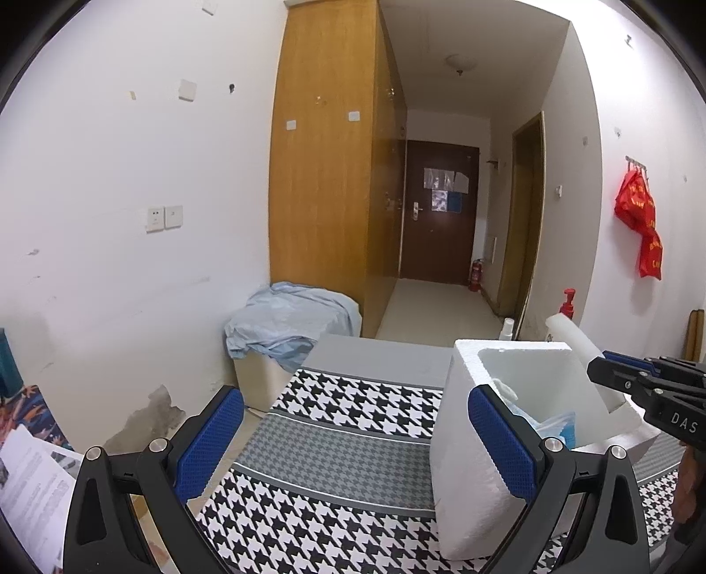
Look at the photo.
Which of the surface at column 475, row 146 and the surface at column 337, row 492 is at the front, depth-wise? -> The surface at column 337, row 492.
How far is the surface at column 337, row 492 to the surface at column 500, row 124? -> 12.5 feet.
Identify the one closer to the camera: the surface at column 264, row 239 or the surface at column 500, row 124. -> The surface at column 264, row 239.
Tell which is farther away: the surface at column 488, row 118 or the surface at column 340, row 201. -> The surface at column 488, row 118.
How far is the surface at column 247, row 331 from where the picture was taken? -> 3.8 feet.
